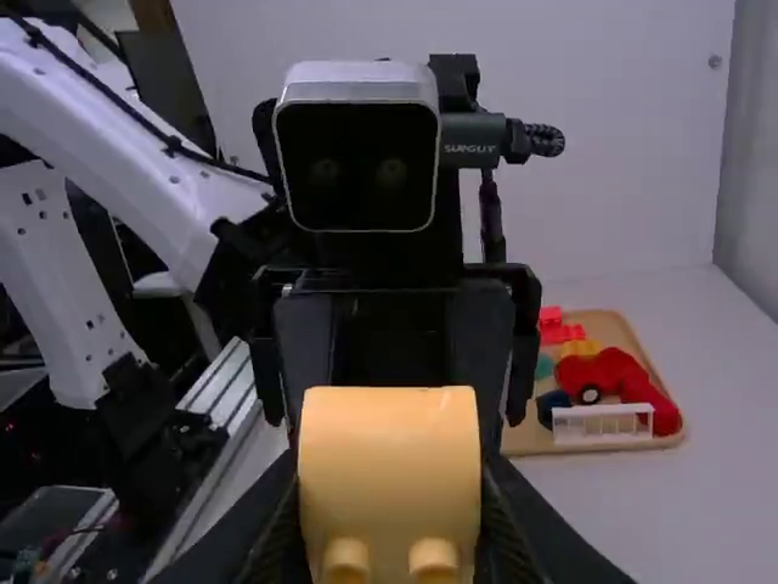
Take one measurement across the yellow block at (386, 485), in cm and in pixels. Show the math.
Physical span ≈ 3.0 cm
Edges: (300, 485), (479, 485)
Span in the image = 479 − 300 = 179 px
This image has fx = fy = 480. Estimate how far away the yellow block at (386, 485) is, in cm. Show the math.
Depth = focal length × physical span ÷ span in the image = 480 × 3.0 ÷ 179 = 8.0 cm
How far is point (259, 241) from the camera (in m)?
0.26
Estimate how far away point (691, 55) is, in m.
0.65
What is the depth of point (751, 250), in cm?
68.0
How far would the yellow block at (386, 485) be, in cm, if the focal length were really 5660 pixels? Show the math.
Depth = focal length × physical span ÷ span in the image = 5660 × 3.0 ÷ 179 = 94.9 cm
